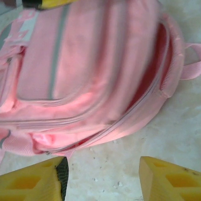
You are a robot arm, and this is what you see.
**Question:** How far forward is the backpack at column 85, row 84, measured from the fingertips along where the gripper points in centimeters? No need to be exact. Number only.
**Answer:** 15

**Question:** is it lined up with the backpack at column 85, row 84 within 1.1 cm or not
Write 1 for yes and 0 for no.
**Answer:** 0

